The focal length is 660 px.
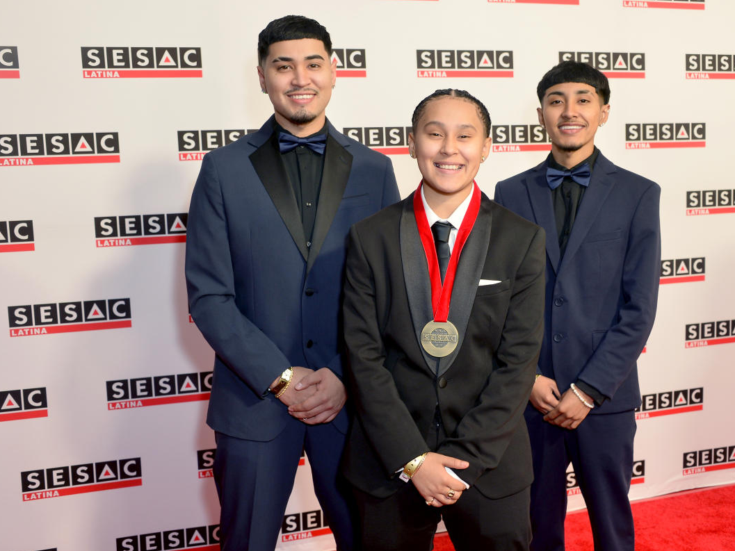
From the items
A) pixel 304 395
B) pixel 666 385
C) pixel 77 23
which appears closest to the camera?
pixel 304 395

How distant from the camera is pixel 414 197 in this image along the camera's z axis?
1981 millimetres

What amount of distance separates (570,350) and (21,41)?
107 inches

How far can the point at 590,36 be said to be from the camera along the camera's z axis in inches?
141

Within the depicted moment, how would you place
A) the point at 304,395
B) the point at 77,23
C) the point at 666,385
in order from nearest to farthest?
the point at 304,395 < the point at 77,23 < the point at 666,385

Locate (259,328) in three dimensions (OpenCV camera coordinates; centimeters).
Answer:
(-35, 17, 218)

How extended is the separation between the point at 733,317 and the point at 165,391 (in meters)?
3.30

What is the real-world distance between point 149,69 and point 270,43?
3.93 feet

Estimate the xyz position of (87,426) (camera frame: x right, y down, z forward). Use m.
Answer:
(-1.34, 0.73, 3.20)

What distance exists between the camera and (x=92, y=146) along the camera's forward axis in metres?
3.09

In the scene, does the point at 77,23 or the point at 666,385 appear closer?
the point at 77,23

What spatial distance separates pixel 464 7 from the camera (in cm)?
342

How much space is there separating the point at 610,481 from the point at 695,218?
6.79ft

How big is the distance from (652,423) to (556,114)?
2.26 metres

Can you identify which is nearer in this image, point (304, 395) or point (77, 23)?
point (304, 395)

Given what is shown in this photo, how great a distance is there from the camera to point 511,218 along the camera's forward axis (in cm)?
195

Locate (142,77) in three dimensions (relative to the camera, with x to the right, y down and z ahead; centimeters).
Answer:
(-105, -93, 312)

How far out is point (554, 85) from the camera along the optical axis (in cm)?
248

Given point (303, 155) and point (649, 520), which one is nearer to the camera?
point (303, 155)

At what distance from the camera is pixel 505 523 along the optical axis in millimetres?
1826

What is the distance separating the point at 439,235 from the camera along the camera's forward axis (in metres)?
1.92

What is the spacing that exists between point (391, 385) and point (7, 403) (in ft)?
7.10

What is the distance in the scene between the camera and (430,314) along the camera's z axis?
184 cm
